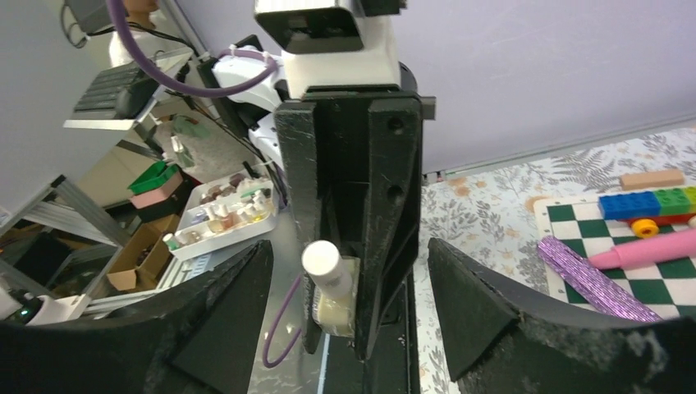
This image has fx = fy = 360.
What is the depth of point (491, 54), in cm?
65.2
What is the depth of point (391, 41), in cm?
17.9
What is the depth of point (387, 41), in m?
0.17
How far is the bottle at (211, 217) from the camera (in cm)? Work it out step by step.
Real size ~ 7.1 cm
Edges: (206, 207), (219, 232)
Size in pixels = sqrt((219 - 206)**2 + (232 - 207)**2) = 28 px
Distance = focal length * real size / size in pixels = 360 * 7.1 / 28 = 91.3 cm
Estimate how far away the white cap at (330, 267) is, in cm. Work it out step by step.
Real size ~ 1.4 cm
Edges: (311, 277), (342, 262)
Size in pixels = sqrt((342 - 311)**2 + (277 - 262)**2) = 34 px
Distance = focal length * real size / size in pixels = 360 * 1.4 / 34 = 14.8 cm
